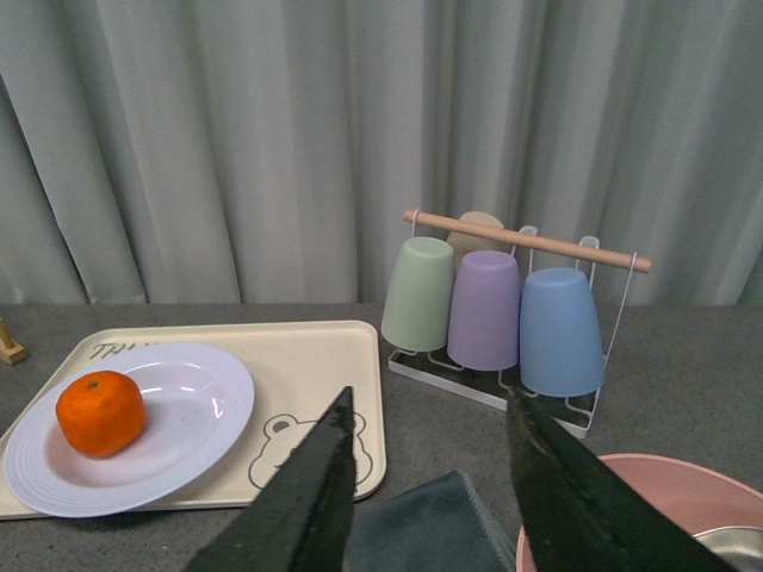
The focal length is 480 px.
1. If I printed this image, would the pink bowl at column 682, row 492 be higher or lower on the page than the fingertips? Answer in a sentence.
The pink bowl at column 682, row 492 is lower in the image.
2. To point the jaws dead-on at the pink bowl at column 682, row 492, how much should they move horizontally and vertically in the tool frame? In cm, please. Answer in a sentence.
Move the gripper 19.9 cm right and 21.3 cm down.
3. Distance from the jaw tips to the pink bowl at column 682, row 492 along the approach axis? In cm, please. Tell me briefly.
Estimated 13.7 cm.
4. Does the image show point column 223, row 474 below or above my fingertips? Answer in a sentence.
In the image, point column 223, row 474 is below the fingertips.
